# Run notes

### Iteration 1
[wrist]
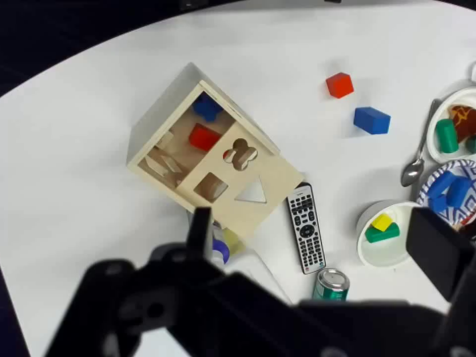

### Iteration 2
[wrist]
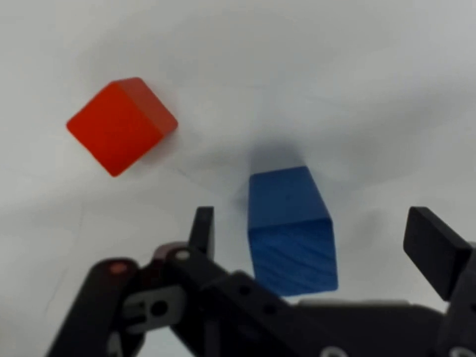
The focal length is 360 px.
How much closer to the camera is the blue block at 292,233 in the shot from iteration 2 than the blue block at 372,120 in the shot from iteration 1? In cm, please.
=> 45.7 centimeters
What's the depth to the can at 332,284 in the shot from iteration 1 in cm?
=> 72.7 centimeters
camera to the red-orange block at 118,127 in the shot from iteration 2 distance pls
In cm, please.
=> 14.2 centimeters
